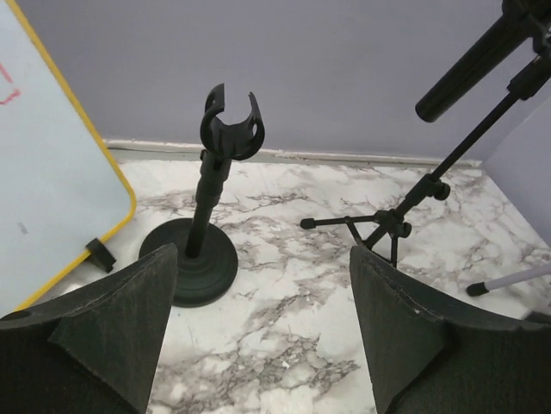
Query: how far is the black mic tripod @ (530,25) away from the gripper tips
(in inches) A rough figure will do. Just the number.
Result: 13
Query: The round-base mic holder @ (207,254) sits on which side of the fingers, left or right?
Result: left
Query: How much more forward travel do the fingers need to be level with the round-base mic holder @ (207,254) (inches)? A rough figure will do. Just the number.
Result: 5
